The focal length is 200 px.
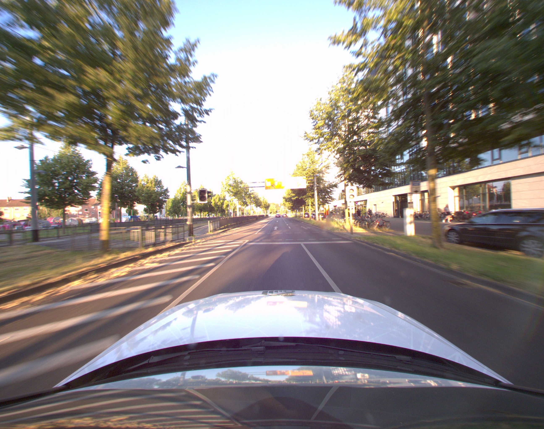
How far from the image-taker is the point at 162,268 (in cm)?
578

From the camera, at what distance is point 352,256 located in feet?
22.8

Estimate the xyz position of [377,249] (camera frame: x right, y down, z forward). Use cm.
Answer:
(409, 144, 818)

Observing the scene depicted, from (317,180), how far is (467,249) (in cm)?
2889

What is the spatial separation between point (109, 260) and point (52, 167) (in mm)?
31506

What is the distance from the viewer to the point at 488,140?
20.2 feet

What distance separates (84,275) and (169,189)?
49.3 metres

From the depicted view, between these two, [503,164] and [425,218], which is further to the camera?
[425,218]

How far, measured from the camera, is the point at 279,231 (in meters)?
16.6

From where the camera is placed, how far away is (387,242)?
8.41 metres

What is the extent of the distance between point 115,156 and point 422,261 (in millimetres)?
8901

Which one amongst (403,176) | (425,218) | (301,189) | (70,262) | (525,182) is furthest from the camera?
(301,189)

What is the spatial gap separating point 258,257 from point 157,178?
50.4 metres

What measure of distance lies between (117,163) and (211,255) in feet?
17.4

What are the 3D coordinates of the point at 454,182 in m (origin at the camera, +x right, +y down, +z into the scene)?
(18.84, -3.15, 21.42)

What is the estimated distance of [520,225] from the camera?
20.0ft

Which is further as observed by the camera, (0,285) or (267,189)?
(267,189)

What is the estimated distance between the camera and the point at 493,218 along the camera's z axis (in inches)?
277

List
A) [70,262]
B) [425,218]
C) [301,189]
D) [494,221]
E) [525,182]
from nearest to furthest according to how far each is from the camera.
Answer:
[70,262]
[494,221]
[525,182]
[425,218]
[301,189]

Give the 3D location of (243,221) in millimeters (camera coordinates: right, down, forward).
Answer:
(-4777, 1275, 30592)

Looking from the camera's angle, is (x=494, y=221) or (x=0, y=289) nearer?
(x=0, y=289)

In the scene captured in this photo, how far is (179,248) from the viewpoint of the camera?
30.5 ft

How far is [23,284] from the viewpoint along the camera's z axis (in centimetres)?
415
